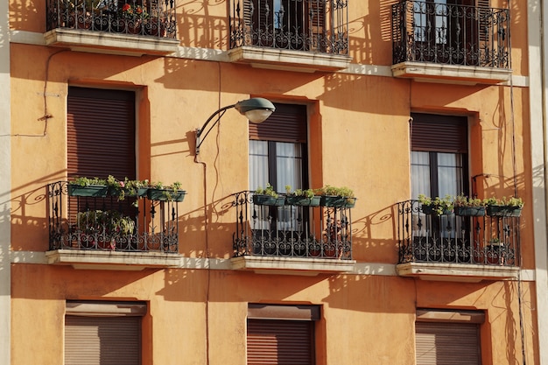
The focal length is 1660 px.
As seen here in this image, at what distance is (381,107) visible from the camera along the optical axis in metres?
30.2

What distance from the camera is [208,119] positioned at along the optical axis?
2825 centimetres

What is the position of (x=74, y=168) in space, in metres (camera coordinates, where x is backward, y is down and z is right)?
(-27.88, -0.23, -3.33)

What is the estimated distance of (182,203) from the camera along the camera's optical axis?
92.8 ft

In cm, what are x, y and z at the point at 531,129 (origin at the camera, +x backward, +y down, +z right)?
(-3114, -98, 482)

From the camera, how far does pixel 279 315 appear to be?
2877cm

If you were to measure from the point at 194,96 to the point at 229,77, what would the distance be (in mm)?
773

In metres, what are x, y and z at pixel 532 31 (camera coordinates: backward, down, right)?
(-31.52, -2.85, 4.90)

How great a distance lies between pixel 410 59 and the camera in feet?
99.0

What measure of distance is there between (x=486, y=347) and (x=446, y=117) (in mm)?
4337

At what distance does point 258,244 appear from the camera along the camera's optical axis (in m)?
28.5

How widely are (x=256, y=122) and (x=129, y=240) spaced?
10.1 ft

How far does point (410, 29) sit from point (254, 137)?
3.67 m

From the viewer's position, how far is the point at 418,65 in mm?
29969

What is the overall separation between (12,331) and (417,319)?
24.3 ft

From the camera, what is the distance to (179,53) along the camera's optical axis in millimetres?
28734

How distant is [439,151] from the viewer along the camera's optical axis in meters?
30.9

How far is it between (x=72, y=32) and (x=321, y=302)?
6.38 m
